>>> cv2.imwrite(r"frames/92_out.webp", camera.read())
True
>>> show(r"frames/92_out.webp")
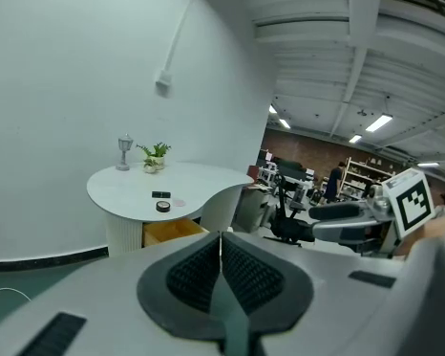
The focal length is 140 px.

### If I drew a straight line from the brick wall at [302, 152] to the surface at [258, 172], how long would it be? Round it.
3.6 metres

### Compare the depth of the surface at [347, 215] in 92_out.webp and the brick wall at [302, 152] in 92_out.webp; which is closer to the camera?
The surface at [347, 215] in 92_out.webp

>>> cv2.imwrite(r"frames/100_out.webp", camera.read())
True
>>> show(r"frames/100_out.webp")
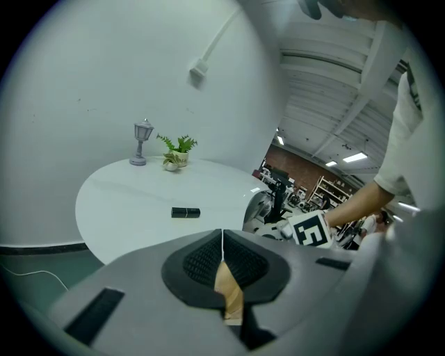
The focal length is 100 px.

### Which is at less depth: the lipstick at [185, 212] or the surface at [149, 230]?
The surface at [149, 230]

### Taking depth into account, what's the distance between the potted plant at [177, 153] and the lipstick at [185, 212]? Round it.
0.4 metres

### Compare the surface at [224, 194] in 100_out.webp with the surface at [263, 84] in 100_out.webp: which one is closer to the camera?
The surface at [224, 194] in 100_out.webp

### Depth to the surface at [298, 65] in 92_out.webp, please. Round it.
1.9 metres

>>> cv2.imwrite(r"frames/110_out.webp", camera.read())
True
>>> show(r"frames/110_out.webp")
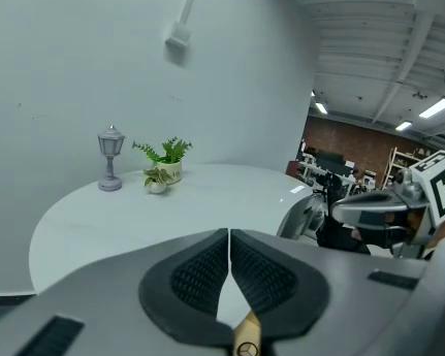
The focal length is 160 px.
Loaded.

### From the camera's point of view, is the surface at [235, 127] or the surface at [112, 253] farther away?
The surface at [235, 127]

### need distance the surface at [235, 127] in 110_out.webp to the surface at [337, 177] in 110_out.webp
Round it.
1.2 metres

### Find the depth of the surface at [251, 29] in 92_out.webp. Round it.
1.2 metres

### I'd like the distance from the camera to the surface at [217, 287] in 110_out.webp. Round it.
0.1 metres

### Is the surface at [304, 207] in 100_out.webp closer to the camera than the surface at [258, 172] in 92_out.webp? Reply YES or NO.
NO

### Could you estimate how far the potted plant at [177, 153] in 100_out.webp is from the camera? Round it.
0.5 metres

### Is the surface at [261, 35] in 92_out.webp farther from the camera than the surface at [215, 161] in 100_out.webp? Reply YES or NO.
YES

